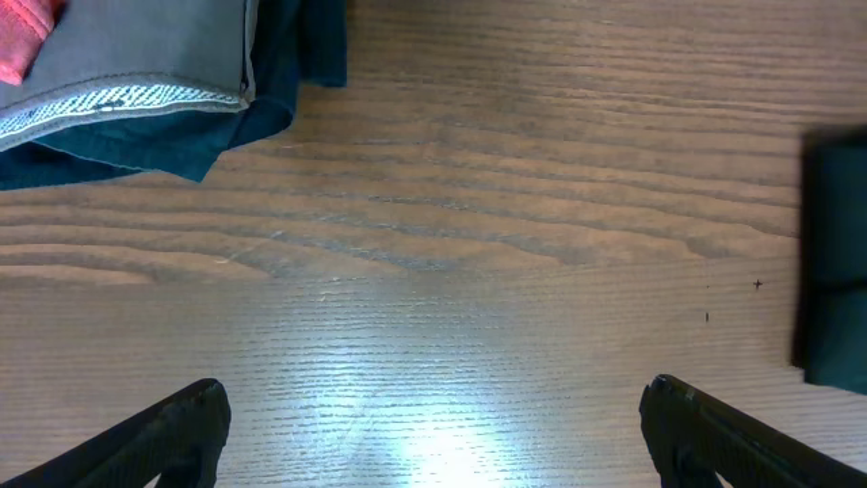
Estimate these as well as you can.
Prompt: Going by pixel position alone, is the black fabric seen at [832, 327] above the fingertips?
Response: yes

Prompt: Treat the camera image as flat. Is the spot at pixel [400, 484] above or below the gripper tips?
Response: below

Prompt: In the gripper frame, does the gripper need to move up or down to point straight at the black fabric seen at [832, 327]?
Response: down

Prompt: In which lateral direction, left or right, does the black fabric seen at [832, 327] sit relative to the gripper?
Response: right

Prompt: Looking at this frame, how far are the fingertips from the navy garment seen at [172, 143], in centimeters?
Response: 15.1

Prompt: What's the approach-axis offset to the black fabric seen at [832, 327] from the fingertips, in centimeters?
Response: 14.4

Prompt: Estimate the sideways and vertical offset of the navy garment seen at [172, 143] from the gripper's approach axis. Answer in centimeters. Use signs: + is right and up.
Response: [-10.5, 3.2]

